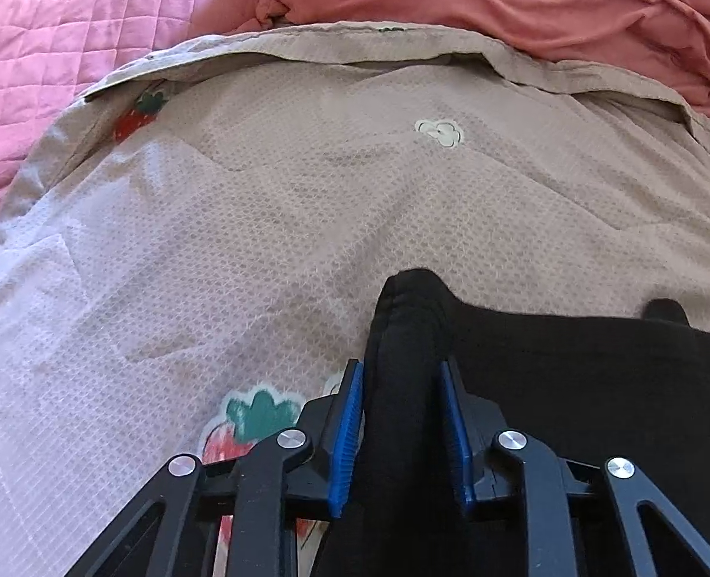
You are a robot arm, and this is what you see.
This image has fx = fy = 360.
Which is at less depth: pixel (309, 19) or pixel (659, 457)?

Pixel (659, 457)

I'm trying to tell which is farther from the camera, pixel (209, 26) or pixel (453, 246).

Pixel (209, 26)

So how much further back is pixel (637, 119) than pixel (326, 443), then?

16.1 centimeters

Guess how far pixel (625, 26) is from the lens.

22.3 centimeters

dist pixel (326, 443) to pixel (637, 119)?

37.5 centimeters

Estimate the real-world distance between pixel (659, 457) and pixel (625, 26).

40.4 centimeters

